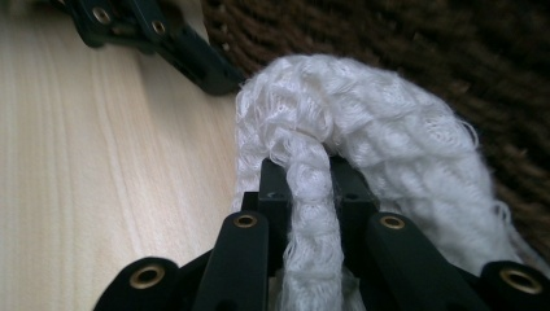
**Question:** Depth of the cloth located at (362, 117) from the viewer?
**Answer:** 8.5 cm.

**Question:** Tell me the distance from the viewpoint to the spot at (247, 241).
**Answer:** 6.2 cm.

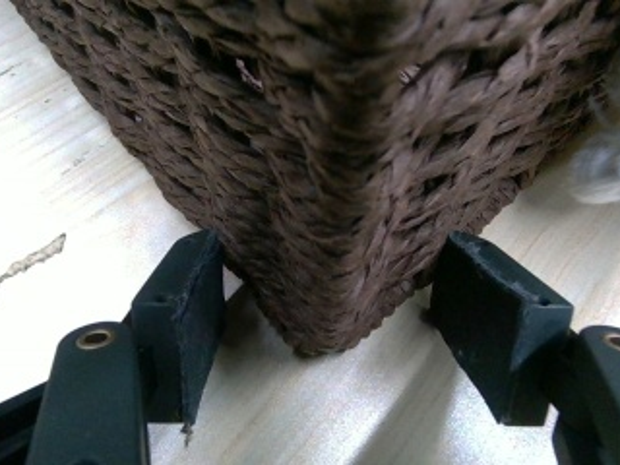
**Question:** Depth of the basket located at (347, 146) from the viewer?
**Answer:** 4.7 cm.

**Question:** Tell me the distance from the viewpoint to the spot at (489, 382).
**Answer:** 7.6 cm.

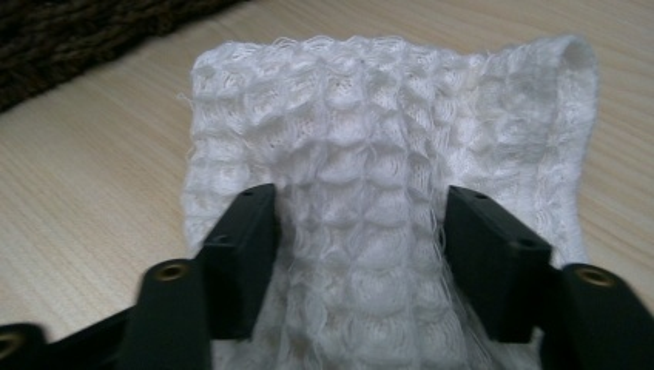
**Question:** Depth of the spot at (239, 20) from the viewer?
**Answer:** 16.3 cm.

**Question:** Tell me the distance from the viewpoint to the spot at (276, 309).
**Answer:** 8.4 cm.

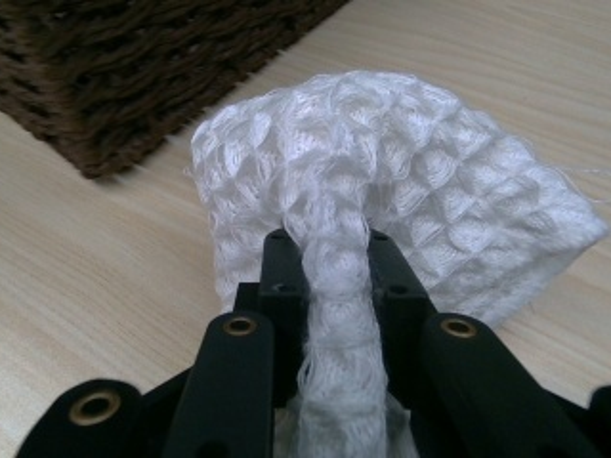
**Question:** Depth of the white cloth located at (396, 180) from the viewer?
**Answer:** 10.1 cm.

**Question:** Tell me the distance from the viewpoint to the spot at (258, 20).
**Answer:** 19.4 cm.

